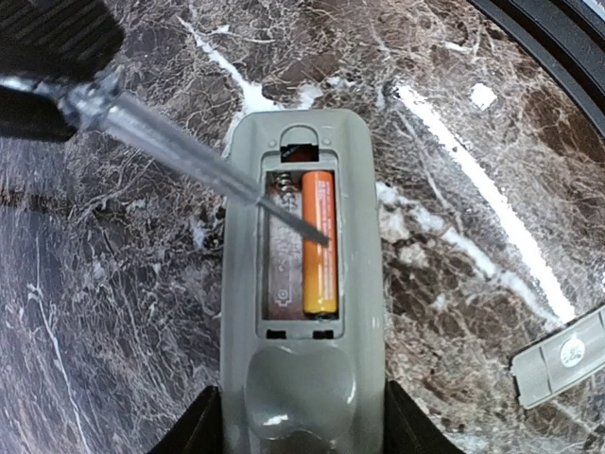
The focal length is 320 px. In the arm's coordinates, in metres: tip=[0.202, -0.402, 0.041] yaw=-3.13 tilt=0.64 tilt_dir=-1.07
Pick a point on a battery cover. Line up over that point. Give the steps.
Battery cover: pixel (558, 358)
Spot straight below the gripper: (302, 400)
Gap right in the picture ≈ 0.093 m
Gap up in the picture ≈ 0.003 m
Picture right, in the arm's axes = (cos(yaw), sin(yaw)) = (cos(-3.13), sin(-3.13)) = (-1.000, -0.012)
Picture up, in the arm's axes = (-sin(yaw), cos(yaw)) = (0.012, -1.000)
Move = gap right × picture right + gap up × picture up = 0.093 × (-1.000, -0.012) + 0.003 × (0.012, -1.000) = (-0.093, -0.004) m
Target = tip + move = (0.202, -0.402) + (-0.093, -0.004) = (0.109, -0.406) m
Distance to move = √((-0.093)² + (-0.004)²) = 0.093 m
Lined up to begin with (within 0.02 m)? 0.093 ≥ 0.02, so no
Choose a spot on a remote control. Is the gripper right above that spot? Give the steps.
Remote control: pixel (303, 377)
Spot straight below the gripper: (302, 400)
Gap right in the picture ≈ 0.006 m
Gap up in the picture ≈ 0.013 m
Picture right, in the arm's axes = (cos(yaw), sin(yaw)) = (cos(-3.13), sin(-3.13)) = (-1.000, -0.012)
Picture up, in the arm's axes = (-sin(yaw), cos(yaw)) = (0.012, -1.000)
Move = gap right × picture right + gap up × picture up = 0.006 × (-1.000, -0.012) + 0.013 × (0.012, -1.000) = (-0.006, -0.013) m
Target = tip + move = (0.202, -0.402) + (-0.006, -0.013) = (0.196, -0.415) m
Distance to move = √((-0.006)² + (-0.013)²) = 0.014 m
Lined up (within 0.02 m)? 0.014 < 0.02, so yes
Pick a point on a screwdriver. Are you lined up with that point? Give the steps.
Screwdriver: pixel (188, 152)
Spot straight below the gripper: (302, 400)
Gap right in the picture ≈ -0.004 m
Gap up in the picture ≈ 0.063 m
Picture right, in the arm's axes = (cos(yaw), sin(yaw)) = (cos(-3.13), sin(-3.13)) = (-1.000, -0.012)
Picture up, in the arm's axes = (-sin(yaw), cos(yaw)) = (0.012, -1.000)
Move = gap right × picture right + gap up × picture up = -0.004 × (-1.000, -0.012) + 0.063 × (0.012, -1.000) = (0.005, -0.063) m
Target = tip + move = (0.202, -0.402) + (0.005, -0.063) = (0.207, -0.465) m
Distance to move = √(0.005² + (-0.063)²) = 0.063 m
Lined up (within 0.02 m)? 0.063 ≥ 0.02, so no
